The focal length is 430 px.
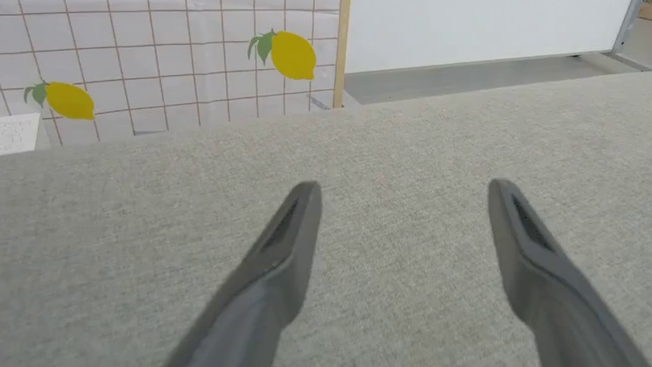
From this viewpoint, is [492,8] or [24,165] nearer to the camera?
[24,165]

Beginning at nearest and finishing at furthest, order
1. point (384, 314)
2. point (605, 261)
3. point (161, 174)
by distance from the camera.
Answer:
point (384, 314) < point (605, 261) < point (161, 174)

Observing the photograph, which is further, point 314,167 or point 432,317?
point 314,167

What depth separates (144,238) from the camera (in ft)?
0.52

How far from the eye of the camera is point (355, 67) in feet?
3.11

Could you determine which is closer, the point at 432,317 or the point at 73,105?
the point at 432,317

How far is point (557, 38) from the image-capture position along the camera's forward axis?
1.15m

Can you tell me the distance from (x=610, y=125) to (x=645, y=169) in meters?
0.06

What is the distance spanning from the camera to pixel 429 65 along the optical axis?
1.02m

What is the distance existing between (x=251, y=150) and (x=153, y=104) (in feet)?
1.68

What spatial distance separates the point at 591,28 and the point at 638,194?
4.133 feet

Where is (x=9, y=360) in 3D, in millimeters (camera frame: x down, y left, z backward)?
(45, 81, -120)

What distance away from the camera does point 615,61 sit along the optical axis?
1.25m

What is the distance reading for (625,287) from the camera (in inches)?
5.79

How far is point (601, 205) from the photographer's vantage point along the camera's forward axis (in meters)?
0.19

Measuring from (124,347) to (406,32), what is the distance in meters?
0.94

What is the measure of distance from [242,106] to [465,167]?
0.56m

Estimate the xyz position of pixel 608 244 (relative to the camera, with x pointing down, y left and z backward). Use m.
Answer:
(0.026, -0.116, -0.166)

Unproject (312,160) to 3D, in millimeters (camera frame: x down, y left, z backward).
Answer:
(-11, 6, -204)

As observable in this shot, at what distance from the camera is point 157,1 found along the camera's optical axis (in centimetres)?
58.3

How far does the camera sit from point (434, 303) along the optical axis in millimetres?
138

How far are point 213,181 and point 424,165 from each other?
0.314 feet

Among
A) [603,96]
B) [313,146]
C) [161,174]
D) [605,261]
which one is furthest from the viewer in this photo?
[603,96]
